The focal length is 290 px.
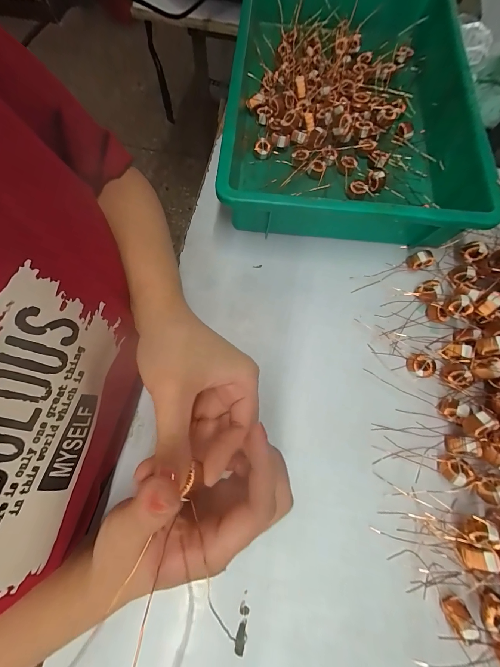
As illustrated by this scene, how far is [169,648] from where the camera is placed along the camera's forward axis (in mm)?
248

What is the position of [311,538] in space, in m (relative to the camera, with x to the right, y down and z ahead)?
(0.055, 0.186, 0.284)

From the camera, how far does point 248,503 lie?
164 millimetres

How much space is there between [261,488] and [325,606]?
181 mm

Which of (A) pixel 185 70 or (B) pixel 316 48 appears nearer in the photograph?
(B) pixel 316 48

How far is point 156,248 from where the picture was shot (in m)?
0.239

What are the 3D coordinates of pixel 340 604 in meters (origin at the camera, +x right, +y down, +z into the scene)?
(0.075, 0.225, 0.264)

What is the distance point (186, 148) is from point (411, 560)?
1.747 metres

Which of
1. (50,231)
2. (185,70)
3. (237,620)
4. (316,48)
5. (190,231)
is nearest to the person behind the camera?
(50,231)

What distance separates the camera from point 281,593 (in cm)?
26.7

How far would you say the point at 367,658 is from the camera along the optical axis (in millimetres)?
255

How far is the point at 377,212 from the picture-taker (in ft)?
0.910

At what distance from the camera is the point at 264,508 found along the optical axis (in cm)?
16.6

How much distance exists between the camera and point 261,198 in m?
0.273

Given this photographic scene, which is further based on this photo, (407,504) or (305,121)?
(305,121)

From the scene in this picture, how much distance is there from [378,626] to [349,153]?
483 mm

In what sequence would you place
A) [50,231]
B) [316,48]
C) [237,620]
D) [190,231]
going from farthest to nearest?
[316,48]
[190,231]
[237,620]
[50,231]

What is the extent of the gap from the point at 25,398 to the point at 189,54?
762 millimetres

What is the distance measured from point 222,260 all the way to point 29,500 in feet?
0.876

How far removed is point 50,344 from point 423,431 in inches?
12.83

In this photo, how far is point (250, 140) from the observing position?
0.367 m

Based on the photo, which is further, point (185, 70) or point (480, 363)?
point (185, 70)

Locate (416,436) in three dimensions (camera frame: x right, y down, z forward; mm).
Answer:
(162, 98, 295)
